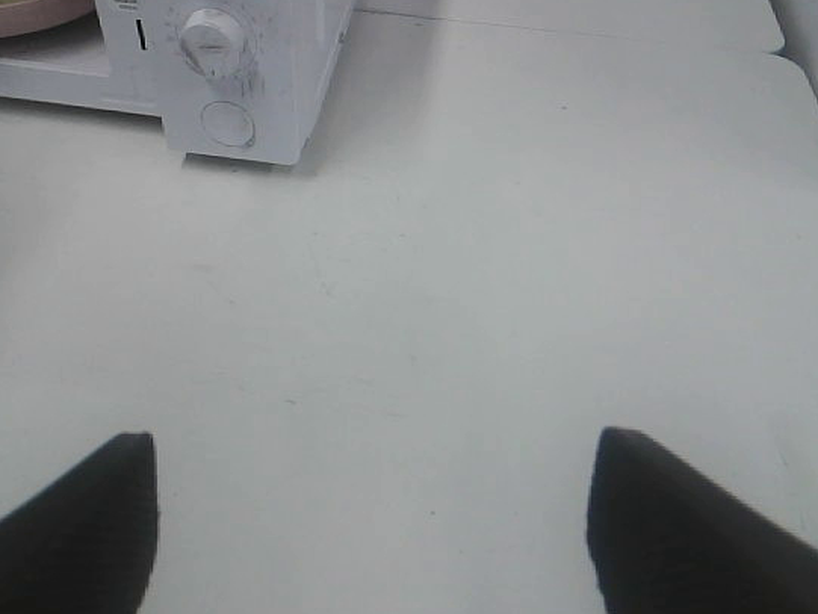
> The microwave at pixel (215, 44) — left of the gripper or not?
yes
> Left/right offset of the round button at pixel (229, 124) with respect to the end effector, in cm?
That's 9 centimeters to the left.
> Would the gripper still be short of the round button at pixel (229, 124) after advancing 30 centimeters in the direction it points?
yes
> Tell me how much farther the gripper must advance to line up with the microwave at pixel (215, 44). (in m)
I'd say 0.36 meters.
